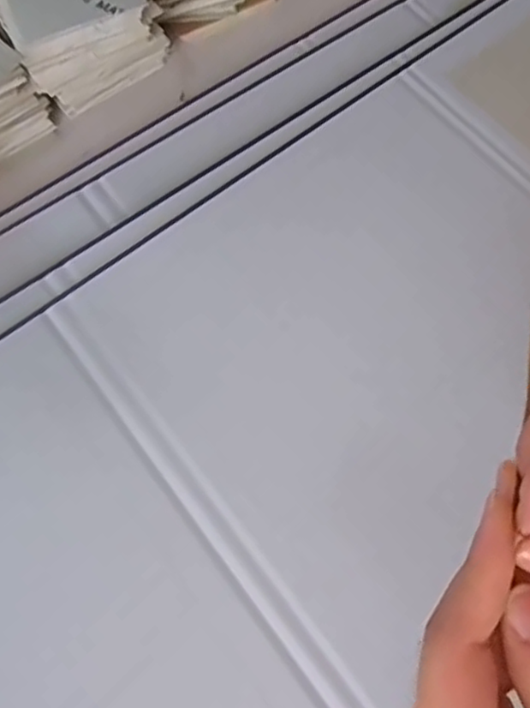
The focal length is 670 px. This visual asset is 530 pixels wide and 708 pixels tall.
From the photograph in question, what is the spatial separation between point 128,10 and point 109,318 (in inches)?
7.83

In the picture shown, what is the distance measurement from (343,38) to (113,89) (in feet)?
0.569

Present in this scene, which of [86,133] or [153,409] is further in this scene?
[86,133]

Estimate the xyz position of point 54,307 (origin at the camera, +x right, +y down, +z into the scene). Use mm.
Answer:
(-124, -29, 408)

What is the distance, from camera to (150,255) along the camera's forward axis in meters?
0.410

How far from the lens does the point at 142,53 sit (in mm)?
450

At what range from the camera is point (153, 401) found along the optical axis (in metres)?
0.384

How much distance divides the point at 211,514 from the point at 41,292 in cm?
17.1

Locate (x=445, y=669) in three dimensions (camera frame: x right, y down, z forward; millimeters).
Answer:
(50, 87, 190)

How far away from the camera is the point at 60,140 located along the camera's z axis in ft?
1.541

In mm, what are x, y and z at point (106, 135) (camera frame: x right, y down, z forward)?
(-111, -154, 468)

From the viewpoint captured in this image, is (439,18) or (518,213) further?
(439,18)

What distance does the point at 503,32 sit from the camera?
1.716 ft

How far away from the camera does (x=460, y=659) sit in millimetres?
189

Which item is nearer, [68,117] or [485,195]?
[485,195]

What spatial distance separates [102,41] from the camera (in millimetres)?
428

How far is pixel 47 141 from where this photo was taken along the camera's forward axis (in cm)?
47.0

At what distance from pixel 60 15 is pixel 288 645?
390 mm

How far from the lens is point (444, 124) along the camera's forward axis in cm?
43.2

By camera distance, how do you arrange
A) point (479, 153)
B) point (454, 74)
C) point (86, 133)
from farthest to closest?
point (454, 74) → point (86, 133) → point (479, 153)

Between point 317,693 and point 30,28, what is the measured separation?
0.413 m

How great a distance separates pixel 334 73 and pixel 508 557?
37.6 centimetres

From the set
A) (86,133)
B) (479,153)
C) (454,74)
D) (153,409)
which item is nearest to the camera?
(153,409)
